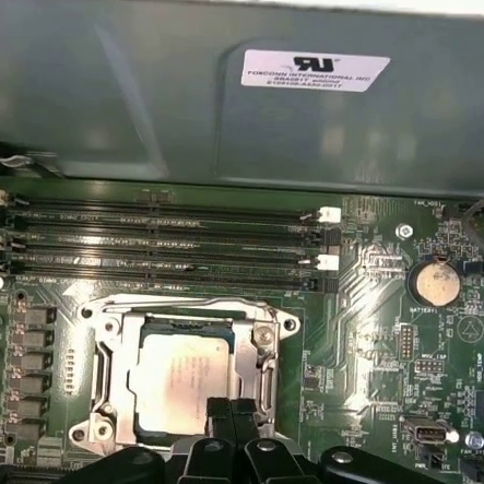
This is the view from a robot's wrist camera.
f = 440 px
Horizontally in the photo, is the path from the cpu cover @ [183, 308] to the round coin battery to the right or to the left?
right
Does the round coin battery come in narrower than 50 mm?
Yep.
